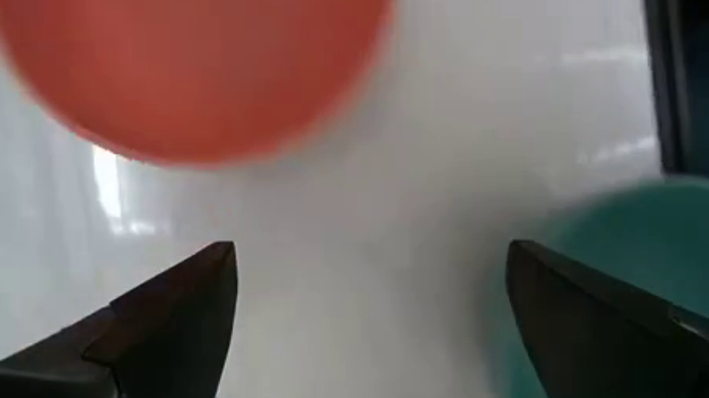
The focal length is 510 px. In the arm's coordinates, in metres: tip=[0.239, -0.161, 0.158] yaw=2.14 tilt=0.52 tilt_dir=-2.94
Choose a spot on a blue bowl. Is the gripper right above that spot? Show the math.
Blue bowl: at (675, 235)
Spot straight below the gripper: (282, 252)
Error right in the picture: about 0.194 m
Error up in the picture: about 0.009 m
Picture right, in the arm's axes = (cos(yaw), sin(yaw)) = (cos(2.14), sin(2.14)) = (-0.539, 0.842)
Picture up, in the arm's axes = (-sin(yaw), cos(yaw)) = (-0.842, -0.539)
Move = error right * picture right + error up * picture up = 0.194 * (-0.539, 0.842) + 0.009 * (-0.842, -0.539) = (-0.112, 0.158) m
Target = tip + move = (0.239, -0.161) + (-0.112, 0.158) = (0.127, -0.003) m
Distance to move = sqrt((-0.112)^2 + 0.158^2) = 0.194 m
Lined up (within 0.02 m)? 0.194 >= 0.02, so no
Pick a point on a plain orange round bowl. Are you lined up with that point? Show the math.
Plain orange round bowl: at (189, 2)
Spot straight below the gripper: (282, 252)
Error right in the picture: about -0.051 m
Error up in the picture: about 0.126 m
Picture right, in the arm's axes = (cos(yaw), sin(yaw)) = (cos(2.14), sin(2.14)) = (-0.539, 0.842)
Picture up, in the arm's axes = (-sin(yaw), cos(yaw)) = (-0.842, -0.539)
Move = error right * picture right + error up * picture up = -0.051 * (-0.539, 0.842) + 0.126 * (-0.842, -0.539) = (-0.079, -0.111) m
Target = tip + move = (0.239, -0.161) + (-0.079, -0.111) = (0.160, -0.272) m
Distance to move = sqrt((-0.079)^2 + (-0.111)^2) = 0.136 m
Lined up (within 0.02 m)? 0.136 >= 0.02, so no
